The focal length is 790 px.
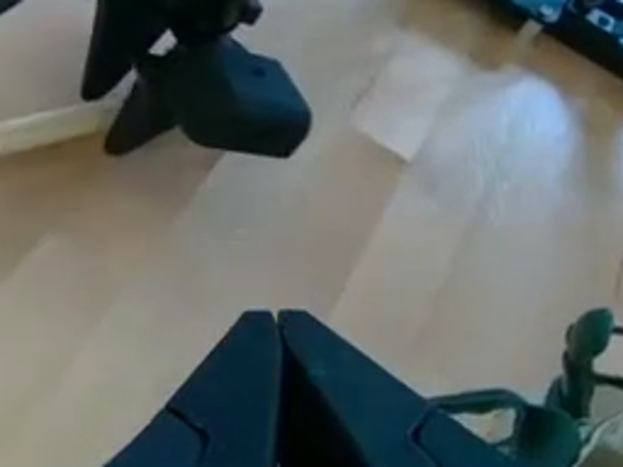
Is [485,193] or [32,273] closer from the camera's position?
[32,273]

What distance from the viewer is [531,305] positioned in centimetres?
47.5

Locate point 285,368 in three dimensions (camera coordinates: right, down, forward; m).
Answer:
(-0.003, 0.015, 0.088)

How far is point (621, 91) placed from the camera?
616 mm

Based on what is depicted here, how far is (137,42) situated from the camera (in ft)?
1.198

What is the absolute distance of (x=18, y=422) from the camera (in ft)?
1.083

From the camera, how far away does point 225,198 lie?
17.00 inches

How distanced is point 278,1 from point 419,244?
19.5 centimetres

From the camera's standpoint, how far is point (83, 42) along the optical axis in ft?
1.476

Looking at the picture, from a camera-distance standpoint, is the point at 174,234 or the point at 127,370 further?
the point at 174,234

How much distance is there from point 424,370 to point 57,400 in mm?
189

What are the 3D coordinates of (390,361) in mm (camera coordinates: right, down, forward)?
(39, 66, 419)

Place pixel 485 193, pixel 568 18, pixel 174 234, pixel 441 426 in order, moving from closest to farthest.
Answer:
pixel 441 426
pixel 174 234
pixel 485 193
pixel 568 18

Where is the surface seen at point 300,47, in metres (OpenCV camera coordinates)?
(-0.009, -0.122, 0.515)

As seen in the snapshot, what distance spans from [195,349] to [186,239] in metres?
0.061

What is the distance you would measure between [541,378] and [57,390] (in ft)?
0.849

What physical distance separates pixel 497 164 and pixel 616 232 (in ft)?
0.285

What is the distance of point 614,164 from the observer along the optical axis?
568 millimetres

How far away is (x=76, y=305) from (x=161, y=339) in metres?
0.044

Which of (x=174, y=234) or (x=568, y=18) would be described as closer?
(x=174, y=234)

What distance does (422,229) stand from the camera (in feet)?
1.553

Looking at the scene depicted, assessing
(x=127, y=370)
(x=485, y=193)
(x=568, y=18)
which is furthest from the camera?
(x=568, y=18)

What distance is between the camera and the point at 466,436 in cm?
7.3
